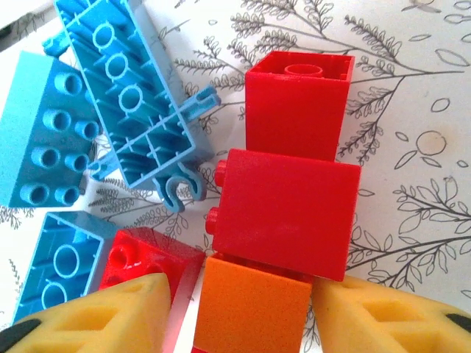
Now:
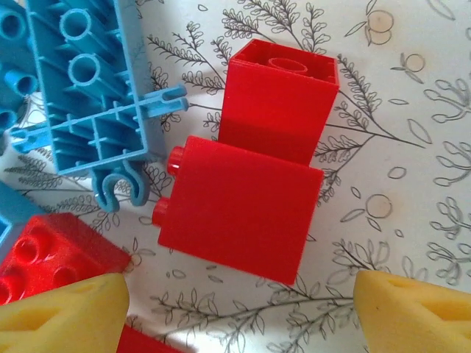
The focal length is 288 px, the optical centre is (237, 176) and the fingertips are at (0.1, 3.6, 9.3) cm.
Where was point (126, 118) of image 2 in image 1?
[172, 127]
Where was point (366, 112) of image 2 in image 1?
[388, 58]
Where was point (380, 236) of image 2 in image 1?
[442, 172]
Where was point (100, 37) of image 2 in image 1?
[137, 71]
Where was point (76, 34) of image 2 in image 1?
[119, 74]
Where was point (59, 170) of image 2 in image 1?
[129, 184]
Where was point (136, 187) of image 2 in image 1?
[194, 184]
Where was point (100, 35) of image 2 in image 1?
[137, 69]
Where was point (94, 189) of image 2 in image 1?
[160, 195]
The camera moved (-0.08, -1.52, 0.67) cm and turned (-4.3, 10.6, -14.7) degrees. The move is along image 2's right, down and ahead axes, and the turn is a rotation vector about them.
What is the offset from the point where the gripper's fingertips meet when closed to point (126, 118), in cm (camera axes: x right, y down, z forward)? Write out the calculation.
Match in image 1: (172, 127)
Lens distortion: small
With the camera's turn undone = (172, 127) rotated by (4.3, -10.6, 14.7) degrees = (131, 78)
Disparity in y = 78 - 118 = -40 px
Pixels from centre = 78 - 176 = -98 px
Depth = (focal length * move down - pixels from centre * move ahead) / disparity = (288 * (-1.52) - (-98) * 0.67) / (-40) = (-437.76 - (-65.66)) / (-40) = -372.1 / (-40) = 9.3 cm
Right of the camera = (x - centre x) * depth / focal length = (126 - 237) * 9.3 / 288 = -3.6 cm
Down from the camera = (y - centre y) * depth / focal length = (118 - 176) * 9.3 / 288 = -1.9 cm
Offset = (right, down, depth) - fingertips = (-3.6, -1.9, 9.3) - (0.1, 3.6, 9.3) = (-3.7, -5.5, 0.0) cm
Would closing now pinch that exact spot? no
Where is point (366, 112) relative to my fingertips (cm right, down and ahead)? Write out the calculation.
Match in image 1: (388, 58)
Lens distortion: small
With the camera's turn undone = (388, 58) rotated by (4.3, -10.6, 14.7) degrees = (354, 77)
Disparity in y = 77 - 112 = -35 px
Pixels from centre = 77 - 176 = -99 px
Depth = (focal length * move down - pixels from centre * move ahead) / disparity = (288 * (-1.52) - (-99) * 0.67) / (-35) = (-437.76 - (-66.33)) / (-35) = -371.43 / (-35) = 10.6 cm
Right of the camera = (x - centre x) * depth / focal length = (366 - 237) * 10.6 / 288 = 4.7 cm
Down from the camera = (y - centre y) * depth / focal length = (112 - 176) * 10.6 / 288 = -2.4 cm
Offset = (right, down, depth) - fingertips = (4.7, -2.4, 10.6) - (0.1, 3.6, 9.3) = (4.6, -6.0, 1.3) cm
Would closing now pinch that exact spot? no
